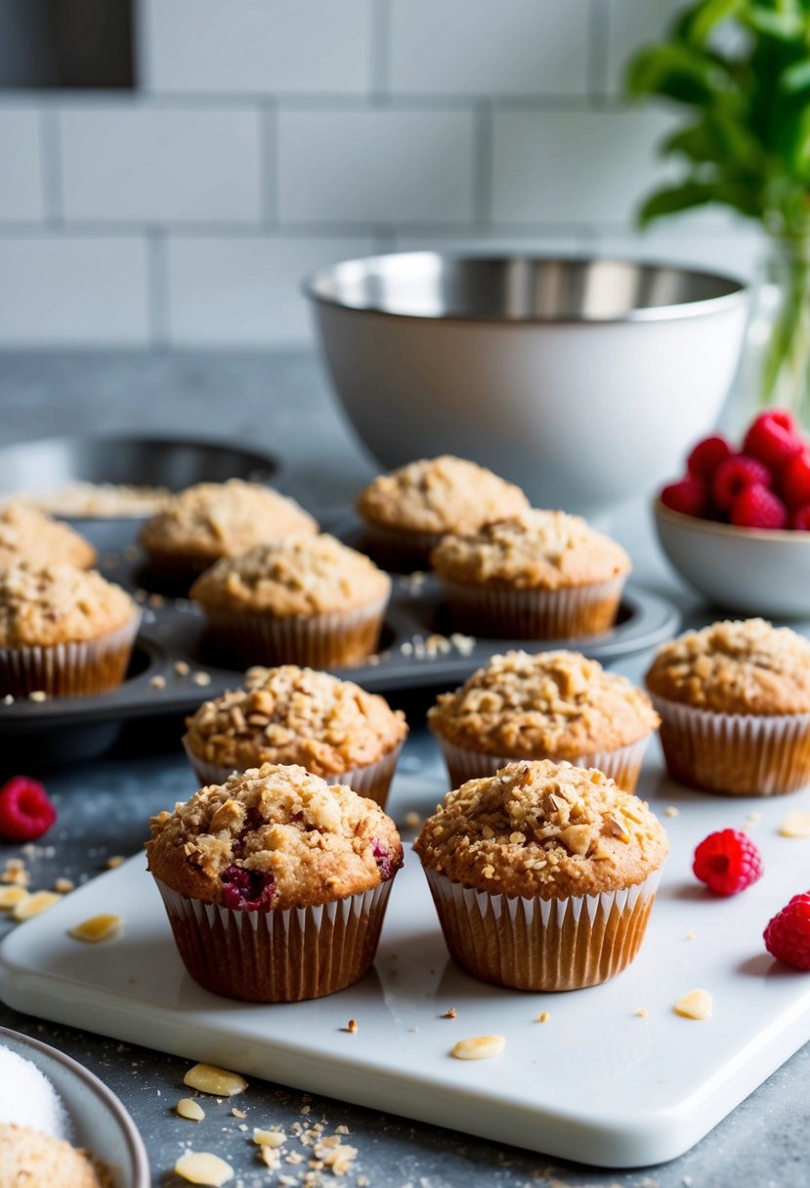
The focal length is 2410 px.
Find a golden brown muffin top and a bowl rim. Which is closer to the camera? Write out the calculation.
Golden brown muffin top: pixel (275, 841), depth ≈ 73.8 cm
Bowl rim: pixel (539, 320), depth ≈ 110.1 cm
Depths: 73.8 < 110.1
Answer: golden brown muffin top
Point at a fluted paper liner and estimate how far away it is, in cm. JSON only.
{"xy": [543, 934], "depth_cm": 74.1}
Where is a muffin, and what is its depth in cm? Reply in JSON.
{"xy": [275, 883], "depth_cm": 73.4}
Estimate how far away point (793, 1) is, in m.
1.370
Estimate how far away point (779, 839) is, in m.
0.854
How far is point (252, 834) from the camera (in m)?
0.744
